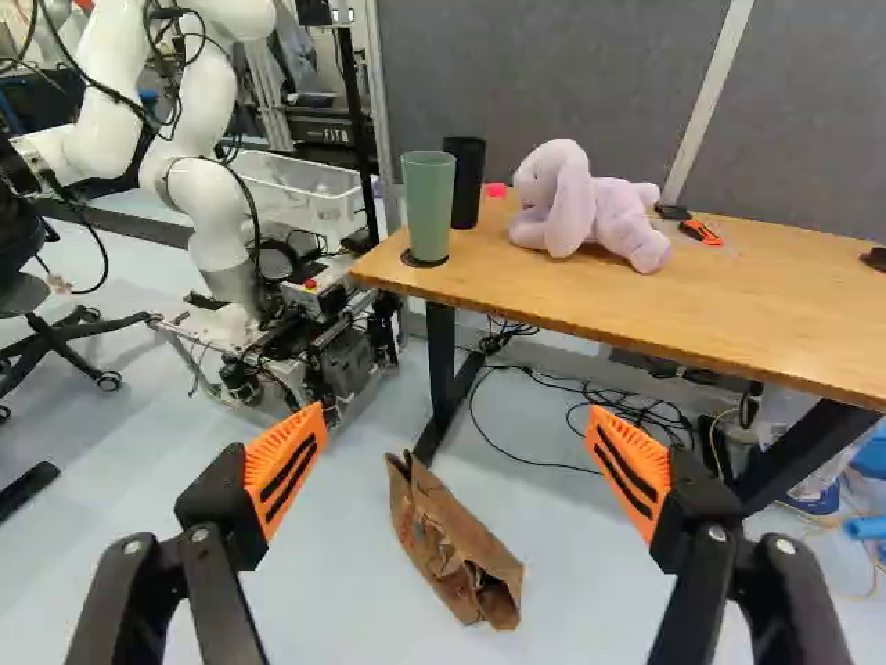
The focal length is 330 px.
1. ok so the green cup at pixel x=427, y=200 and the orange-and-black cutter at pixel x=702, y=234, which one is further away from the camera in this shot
the orange-and-black cutter
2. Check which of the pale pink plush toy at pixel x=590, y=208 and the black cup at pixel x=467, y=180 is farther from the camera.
the black cup
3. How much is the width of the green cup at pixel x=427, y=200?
3.0 inches
